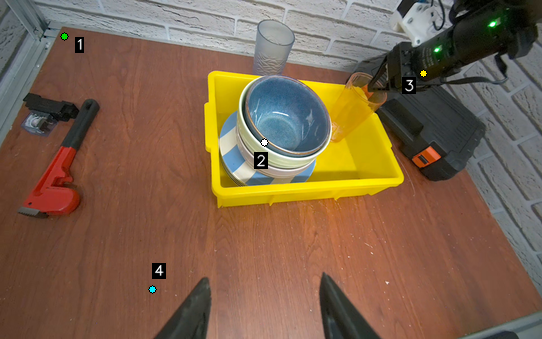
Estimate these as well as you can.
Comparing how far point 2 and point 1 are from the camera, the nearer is point 2.
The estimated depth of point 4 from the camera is 289 mm.
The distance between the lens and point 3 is 323 mm.
